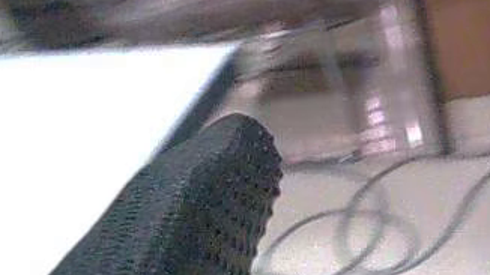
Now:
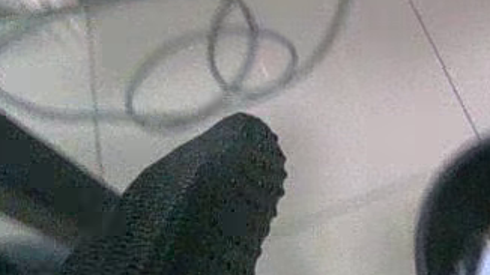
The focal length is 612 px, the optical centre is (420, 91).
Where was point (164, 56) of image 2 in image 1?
[304, 226]
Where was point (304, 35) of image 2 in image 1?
[426, 226]
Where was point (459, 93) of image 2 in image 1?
out of view
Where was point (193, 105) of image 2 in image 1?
out of view
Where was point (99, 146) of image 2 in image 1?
out of view
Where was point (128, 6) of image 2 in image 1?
[285, 179]
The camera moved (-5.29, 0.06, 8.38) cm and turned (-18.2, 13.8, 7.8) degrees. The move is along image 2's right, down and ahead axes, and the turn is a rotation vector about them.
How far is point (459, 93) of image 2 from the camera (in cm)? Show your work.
Match in image 1: out of view, so can't triangulate
Estimated depth ~ 92.5 cm
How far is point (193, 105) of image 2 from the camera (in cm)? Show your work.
Match in image 1: out of view, so can't triangulate
Estimated depth ~ 94.3 cm
